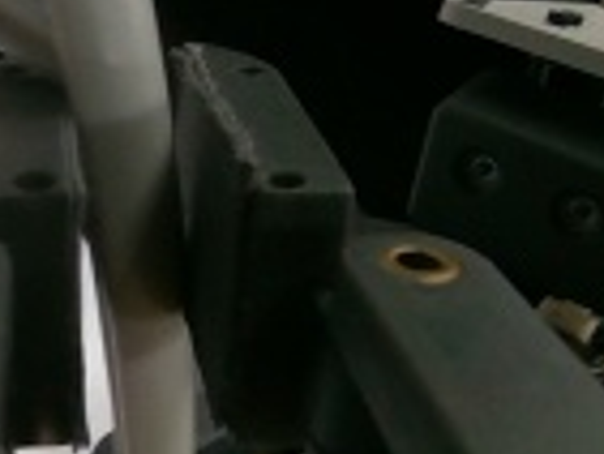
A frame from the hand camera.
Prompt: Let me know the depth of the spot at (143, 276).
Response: 9.8 cm

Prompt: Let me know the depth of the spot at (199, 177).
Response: 9.4 cm

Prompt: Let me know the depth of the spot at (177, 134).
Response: 10.1 cm

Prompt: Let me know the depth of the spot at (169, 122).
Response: 9.8 cm

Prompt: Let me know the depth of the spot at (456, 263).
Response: 8.0 cm

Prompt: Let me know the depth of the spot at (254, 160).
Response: 8.3 cm

